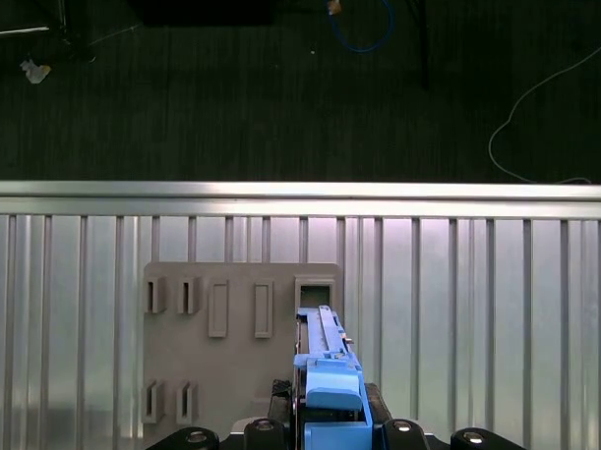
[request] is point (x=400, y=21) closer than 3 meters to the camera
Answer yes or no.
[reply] Yes
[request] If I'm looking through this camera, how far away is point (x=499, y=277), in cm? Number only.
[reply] 41.2
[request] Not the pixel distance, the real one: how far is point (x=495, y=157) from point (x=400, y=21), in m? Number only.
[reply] 0.538
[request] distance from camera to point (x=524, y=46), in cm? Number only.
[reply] 126.2
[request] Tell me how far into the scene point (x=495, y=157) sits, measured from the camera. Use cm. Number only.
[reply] 124.7
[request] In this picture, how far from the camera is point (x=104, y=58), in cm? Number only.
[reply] 127.1
